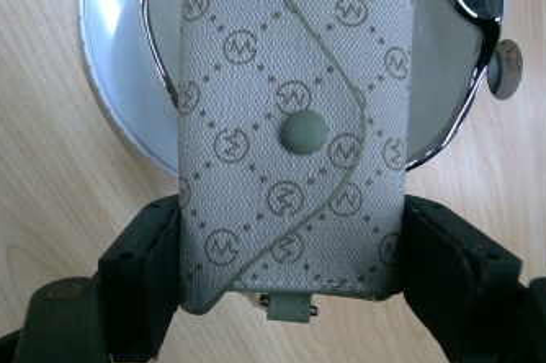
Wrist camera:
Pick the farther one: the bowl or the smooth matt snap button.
bowl
